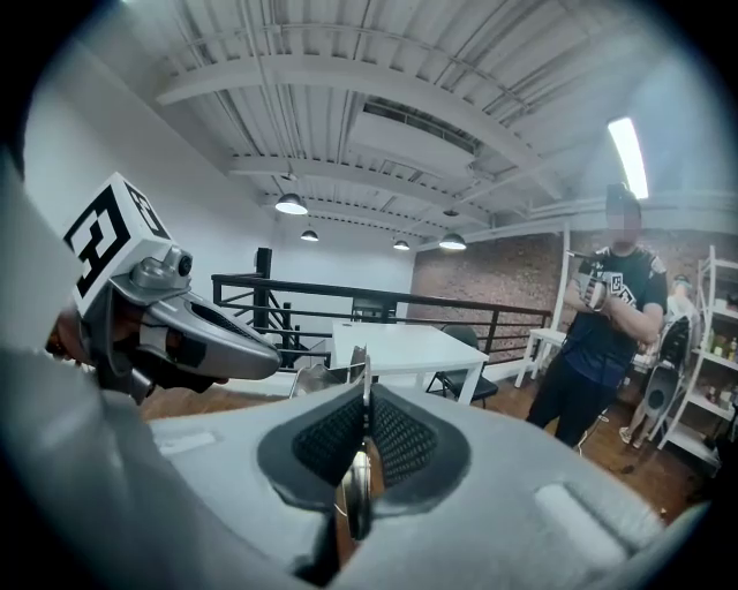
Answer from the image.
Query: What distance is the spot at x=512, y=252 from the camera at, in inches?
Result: 123.3 inches
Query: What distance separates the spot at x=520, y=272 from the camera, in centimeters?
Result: 293.6 centimeters
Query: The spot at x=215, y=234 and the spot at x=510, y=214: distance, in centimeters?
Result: 633.6 centimeters
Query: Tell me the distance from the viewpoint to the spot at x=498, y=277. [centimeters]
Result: 349.5 centimeters
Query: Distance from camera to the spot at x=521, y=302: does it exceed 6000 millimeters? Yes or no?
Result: no
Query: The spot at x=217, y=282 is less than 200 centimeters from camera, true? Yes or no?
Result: yes
